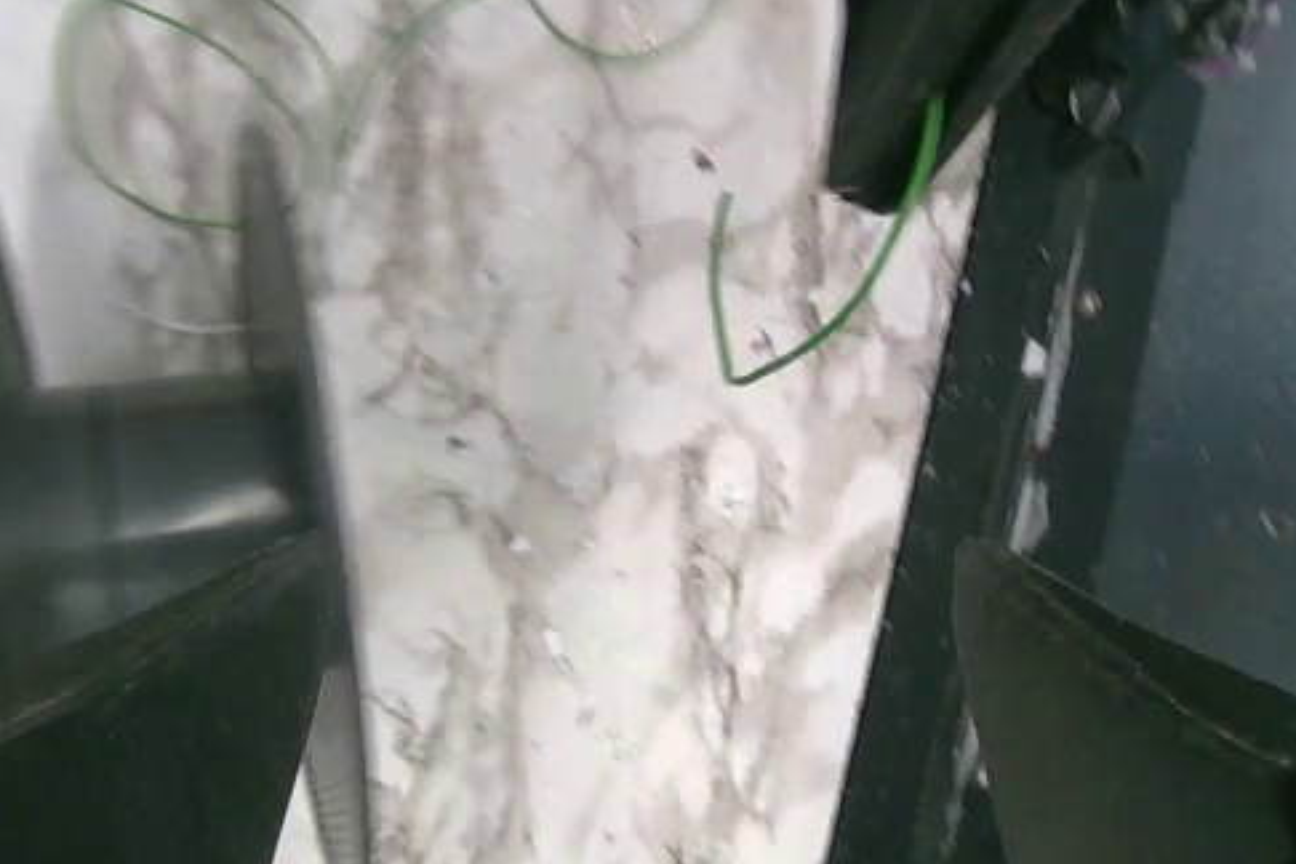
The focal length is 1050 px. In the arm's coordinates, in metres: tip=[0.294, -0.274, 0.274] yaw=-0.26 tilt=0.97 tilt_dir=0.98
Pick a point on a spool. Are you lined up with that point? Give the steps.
Spool: at (54, 510)
Where the gripper would land if lowered vertically: (376, 496)
Gap right in the picture: about -0.086 m
Gap up in the picture: about 0.004 m
Picture right, in the arm's axes = (cos(yaw), sin(yaw)) = (cos(-0.26), sin(-0.26)) = (0.966, -0.257)
Picture up, in the arm's axes = (-sin(yaw), cos(yaw)) = (0.257, 0.966)
Move = gap right * picture right + gap up * picture up = -0.086 * (0.966, -0.257) + 0.004 * (0.257, 0.966) = (-0.082, 0.026) m
Goal = tip + move = (0.294, -0.274) + (-0.082, 0.026) = (0.212, -0.248) m
Distance to move = sqrt((-0.082)^2 + 0.026^2) = 0.086 m
Lined up (within 0.02 m)? 0.086 >= 0.02, so no
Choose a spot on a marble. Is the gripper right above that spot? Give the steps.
Marble: at (622, 558)
Where the gripper would land if lowered vertically: (376, 496)
Gap right in the picture: about 0.098 m
Gap up in the picture: about -0.027 m
Picture right, in the arm's axes = (cos(yaw), sin(yaw)) = (cos(-0.26), sin(-0.26)) = (0.966, -0.257)
Picture up, in the arm's axes = (-sin(yaw), cos(yaw)) = (0.257, 0.966)
Move = gap right * picture right + gap up * picture up = 0.098 * (0.966, -0.257) + (-0.027) * (0.257, 0.966) = (0.088, -0.051) m
Goal = tip + move = (0.294, -0.274) + (0.088, -0.051) = (0.382, -0.325) m
Distance to move = sqrt(0.088^2 + (-0.051)^2) = 0.102 m
Lined up (within 0.02 m)? 0.102 >= 0.02, so no
